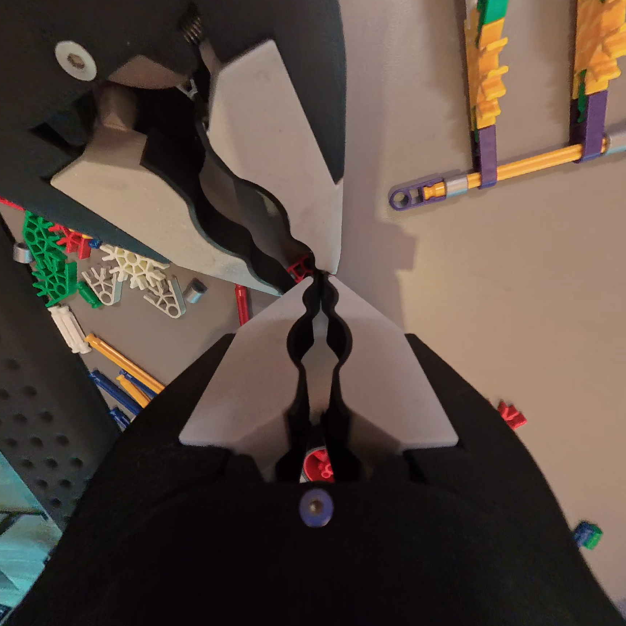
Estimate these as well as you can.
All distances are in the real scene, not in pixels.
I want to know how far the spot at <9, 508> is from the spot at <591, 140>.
346.6 centimeters

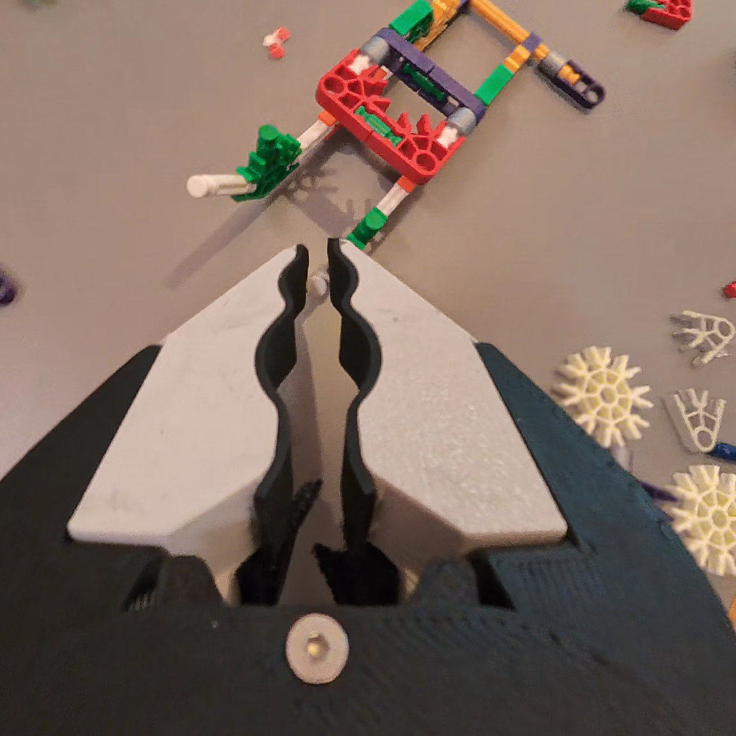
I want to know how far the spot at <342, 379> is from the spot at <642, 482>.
11.8 centimeters

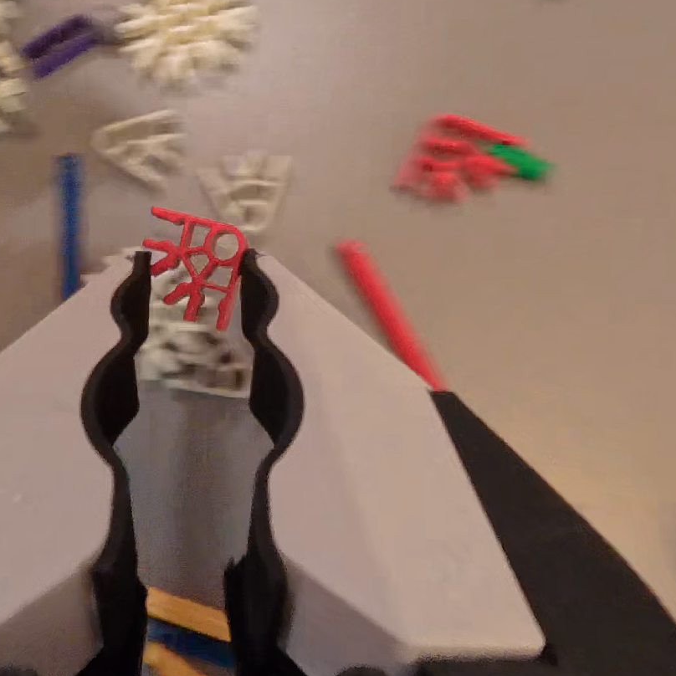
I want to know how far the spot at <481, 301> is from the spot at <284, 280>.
8.3 centimeters

